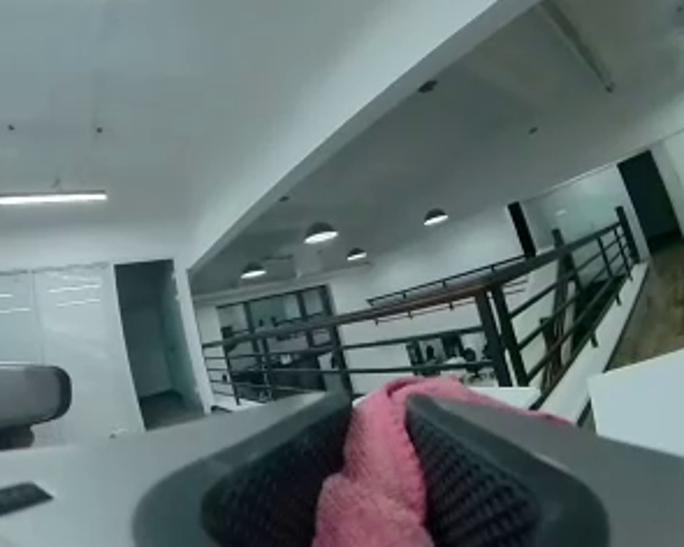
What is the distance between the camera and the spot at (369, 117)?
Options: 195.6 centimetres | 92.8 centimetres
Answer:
195.6 centimetres
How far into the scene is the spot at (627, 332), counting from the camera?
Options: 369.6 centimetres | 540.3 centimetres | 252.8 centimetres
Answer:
252.8 centimetres
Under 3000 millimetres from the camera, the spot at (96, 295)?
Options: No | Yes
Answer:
No
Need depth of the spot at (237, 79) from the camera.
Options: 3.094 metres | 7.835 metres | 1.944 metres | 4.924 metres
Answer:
3.094 metres
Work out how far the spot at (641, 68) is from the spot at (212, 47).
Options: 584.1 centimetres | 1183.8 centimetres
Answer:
584.1 centimetres
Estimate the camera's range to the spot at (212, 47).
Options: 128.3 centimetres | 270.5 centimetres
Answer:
270.5 centimetres
